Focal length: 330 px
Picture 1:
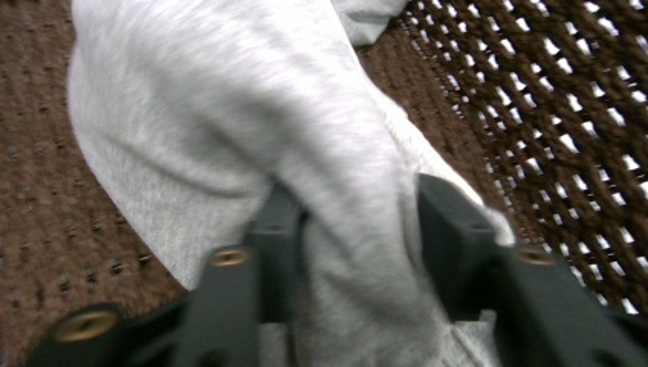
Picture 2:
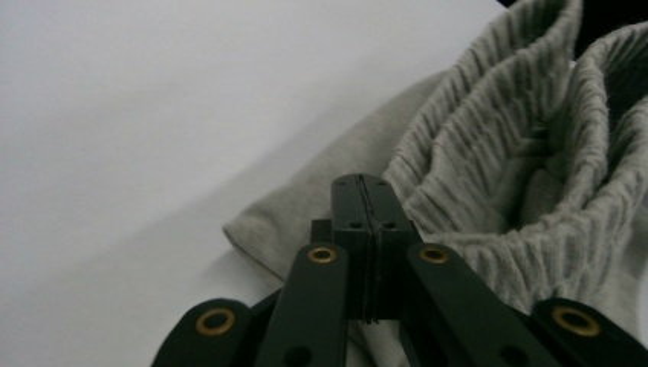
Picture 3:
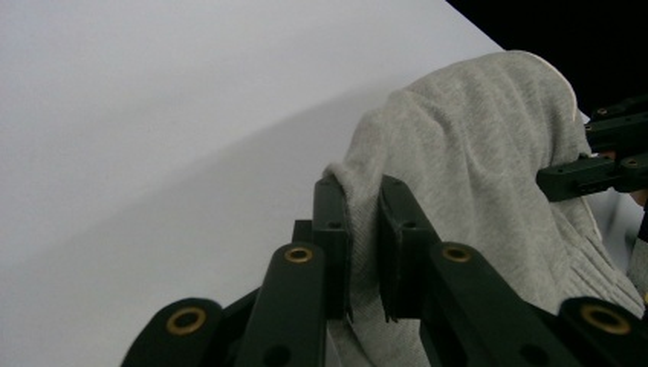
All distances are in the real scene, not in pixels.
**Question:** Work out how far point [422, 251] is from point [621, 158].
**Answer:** 24.9 centimetres

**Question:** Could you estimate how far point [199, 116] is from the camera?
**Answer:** 22.1 centimetres

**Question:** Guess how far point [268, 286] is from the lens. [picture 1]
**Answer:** 7.4 centimetres

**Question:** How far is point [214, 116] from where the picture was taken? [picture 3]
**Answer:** 22.6 centimetres

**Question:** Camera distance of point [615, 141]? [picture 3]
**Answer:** 22.6 centimetres

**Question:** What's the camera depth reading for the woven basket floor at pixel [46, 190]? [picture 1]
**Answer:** 16.1 centimetres

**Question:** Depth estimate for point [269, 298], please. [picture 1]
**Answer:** 7.5 centimetres

